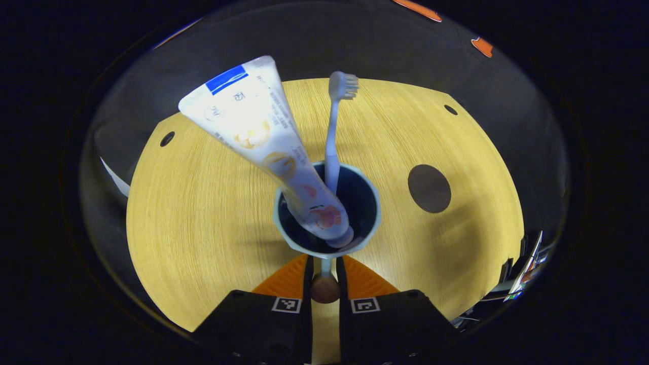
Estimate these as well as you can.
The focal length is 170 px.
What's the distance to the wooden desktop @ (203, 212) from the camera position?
About 7.1 inches.

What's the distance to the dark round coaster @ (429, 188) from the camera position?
About 8.5 inches.

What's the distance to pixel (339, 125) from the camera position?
About 10.1 inches.

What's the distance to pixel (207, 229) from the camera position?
About 6.8 inches.

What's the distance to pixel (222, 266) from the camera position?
About 6.0 inches.

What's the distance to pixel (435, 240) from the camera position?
About 7.2 inches.

